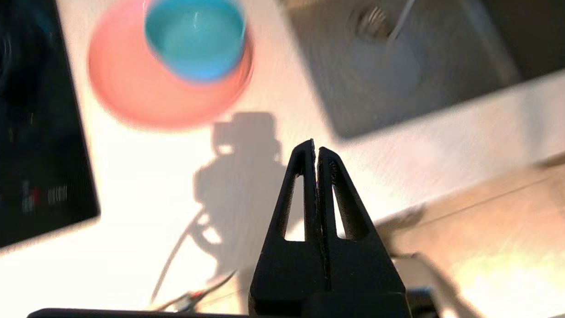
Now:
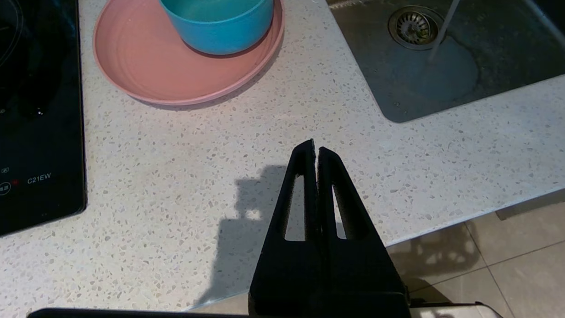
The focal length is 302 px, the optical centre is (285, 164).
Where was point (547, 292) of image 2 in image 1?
[472, 244]
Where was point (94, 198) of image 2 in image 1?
[105, 206]
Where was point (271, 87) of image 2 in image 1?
[245, 110]
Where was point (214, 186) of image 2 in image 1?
[204, 194]
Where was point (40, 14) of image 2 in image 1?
[27, 33]
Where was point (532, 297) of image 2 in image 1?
[461, 249]
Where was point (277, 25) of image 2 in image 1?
[249, 55]
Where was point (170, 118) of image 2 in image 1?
[163, 137]
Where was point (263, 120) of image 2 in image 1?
[240, 140]
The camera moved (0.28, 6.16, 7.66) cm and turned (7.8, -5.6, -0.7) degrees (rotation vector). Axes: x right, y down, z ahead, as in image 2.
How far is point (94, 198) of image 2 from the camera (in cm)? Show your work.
Same point in image 1: (105, 206)
Lens distortion: small
Without the rotation = (105, 206) rotated by (-7.8, 5.6, 0.7) degrees = (138, 244)
Shift in y = 244 - 198 = 46 px
Pixels from centre = 244 - 164 = 80 px
Depth = (focal length * move down - pixels from centre * move ahead) / shift = (302 * 6.16 - 80 * 7.66) / 46 = (1860.32 - 612.8) / 46 = 1247.52 / 46 = 27.1 cm
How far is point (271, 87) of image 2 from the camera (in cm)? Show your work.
Same point in image 1: (245, 110)
Lens distortion: small
Without the rotation = (245, 110) rotated by (-7.8, 5.6, 0.7) degrees = (276, 152)
Shift in y = 152 - 87 = 65 px
Pixels from centre = 152 - 164 = -12 px
Depth = (focal length * move down - pixels from centre * move ahead) / shift = (302 * 6.16 - (-12) * 7.66) / 65 = (1860.32 - (-91.92)) / 65 = 1952.24 / 65 = 30.0 cm
